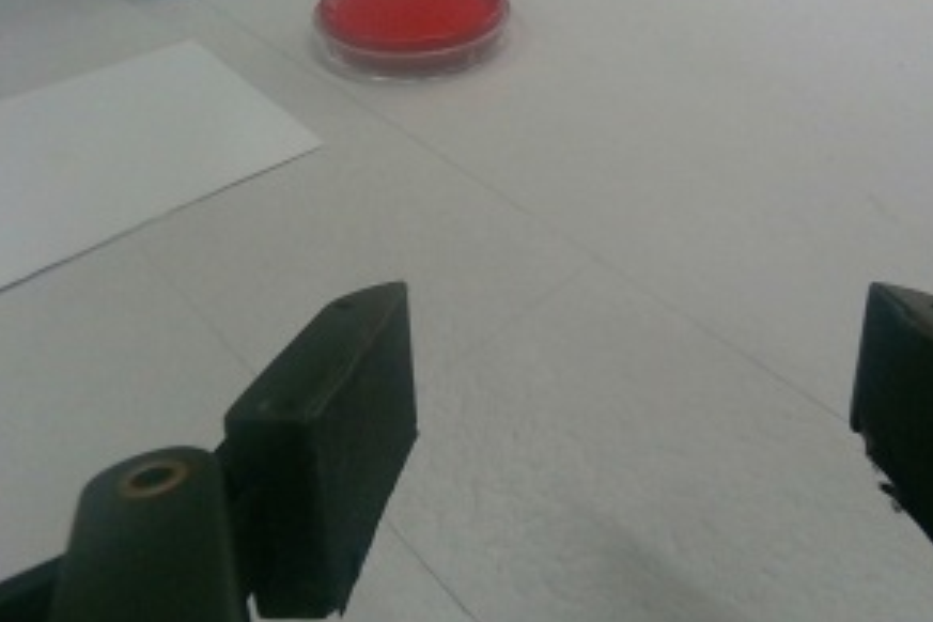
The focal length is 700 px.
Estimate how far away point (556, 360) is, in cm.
17.7
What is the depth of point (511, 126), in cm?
25.0
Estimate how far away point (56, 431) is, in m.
0.157
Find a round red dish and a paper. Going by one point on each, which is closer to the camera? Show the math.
Round red dish: pixel (411, 17), depth ≈ 28.1 cm
Paper: pixel (33, 174), depth ≈ 22.2 cm
Depths: 22.2 < 28.1
Closer to the camera: paper
